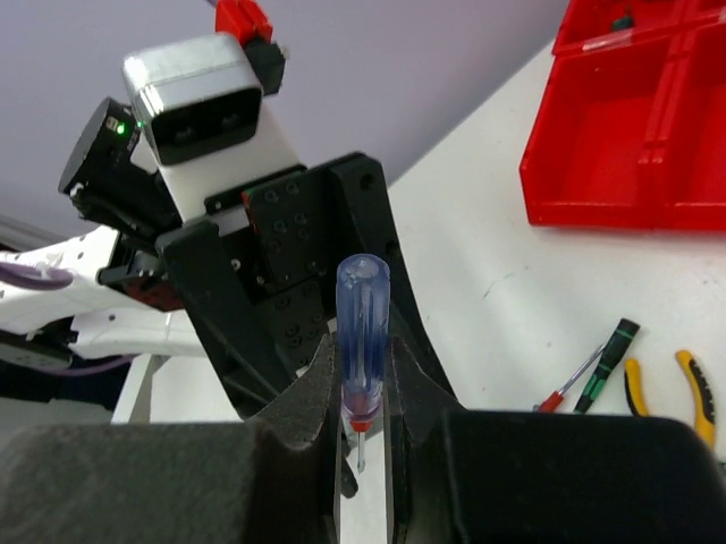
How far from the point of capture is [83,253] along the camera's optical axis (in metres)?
0.338

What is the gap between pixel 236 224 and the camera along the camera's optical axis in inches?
7.46

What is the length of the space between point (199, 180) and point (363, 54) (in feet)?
1.591

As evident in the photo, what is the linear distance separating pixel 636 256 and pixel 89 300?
48.3 cm

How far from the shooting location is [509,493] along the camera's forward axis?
3.0cm

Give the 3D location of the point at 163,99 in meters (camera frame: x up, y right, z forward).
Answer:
(0.057, -0.066, 0.142)

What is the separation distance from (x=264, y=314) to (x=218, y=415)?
2.173 ft

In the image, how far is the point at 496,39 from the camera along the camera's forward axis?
1.998 feet

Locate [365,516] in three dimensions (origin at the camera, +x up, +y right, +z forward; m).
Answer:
(-0.278, -0.003, 0.511)

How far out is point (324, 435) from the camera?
7.6 cm

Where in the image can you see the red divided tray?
(635, 125)

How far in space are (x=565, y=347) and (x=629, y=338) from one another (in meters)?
0.060

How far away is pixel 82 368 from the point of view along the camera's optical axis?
52.7cm

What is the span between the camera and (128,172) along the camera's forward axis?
0.713 feet

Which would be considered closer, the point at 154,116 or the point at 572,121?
the point at 154,116

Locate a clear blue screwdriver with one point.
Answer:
(363,323)

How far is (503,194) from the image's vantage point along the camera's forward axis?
1.808 ft

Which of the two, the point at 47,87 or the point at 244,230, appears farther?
the point at 47,87

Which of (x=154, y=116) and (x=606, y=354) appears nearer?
(x=154, y=116)
